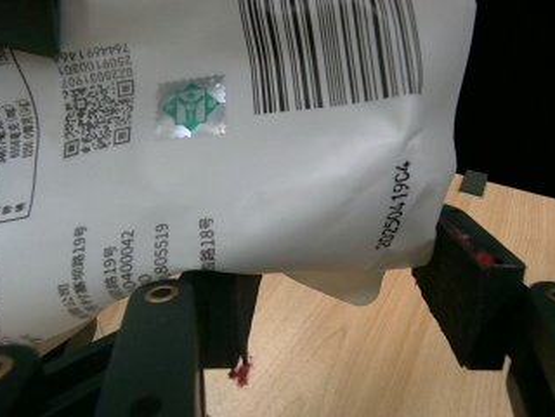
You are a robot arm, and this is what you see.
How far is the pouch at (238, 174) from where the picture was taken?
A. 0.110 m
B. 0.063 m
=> B. 0.063 m
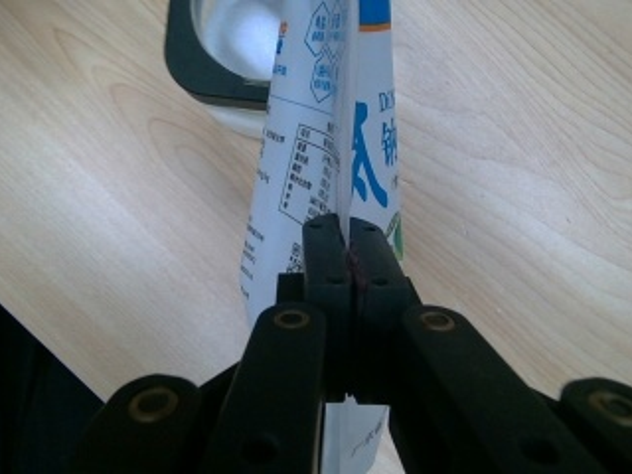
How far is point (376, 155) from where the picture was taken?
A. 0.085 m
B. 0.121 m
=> B. 0.121 m
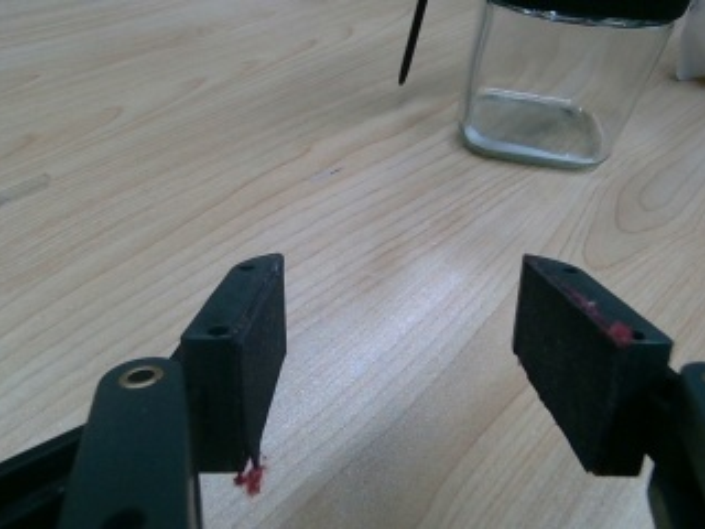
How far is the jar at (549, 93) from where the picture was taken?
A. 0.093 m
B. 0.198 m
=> B. 0.198 m
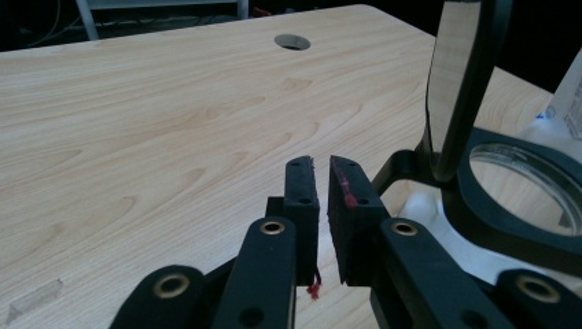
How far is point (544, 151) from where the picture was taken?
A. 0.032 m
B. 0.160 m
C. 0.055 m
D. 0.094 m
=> B. 0.160 m
